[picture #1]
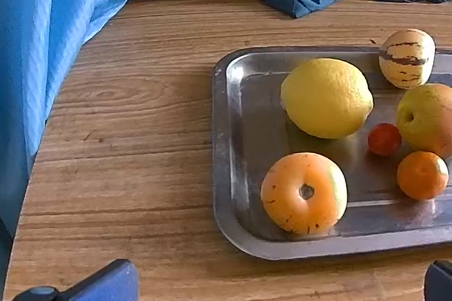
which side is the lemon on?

right

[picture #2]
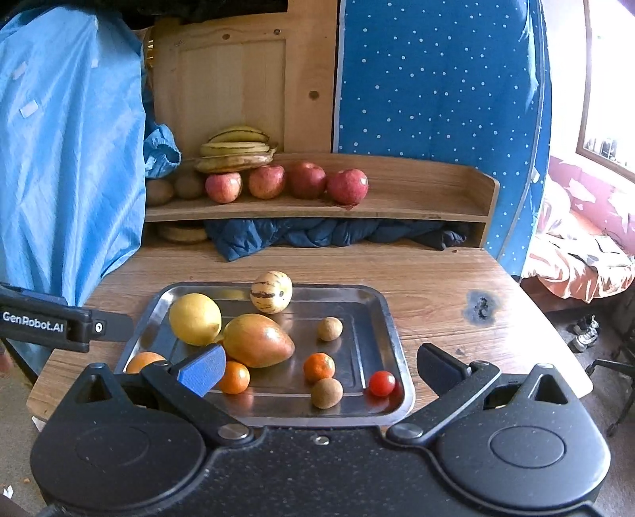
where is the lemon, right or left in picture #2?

left

